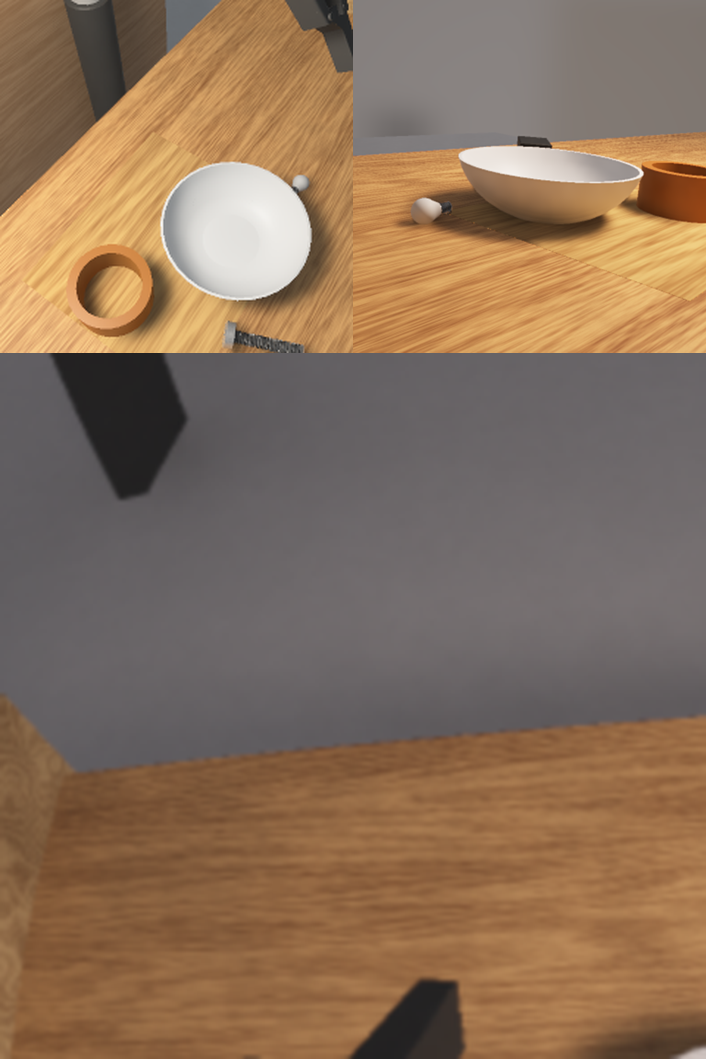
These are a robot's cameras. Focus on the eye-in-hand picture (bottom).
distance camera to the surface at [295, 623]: 171 cm.
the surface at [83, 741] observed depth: 170 cm.
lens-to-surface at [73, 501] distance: 238 cm.
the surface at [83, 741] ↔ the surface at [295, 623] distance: 56 cm.
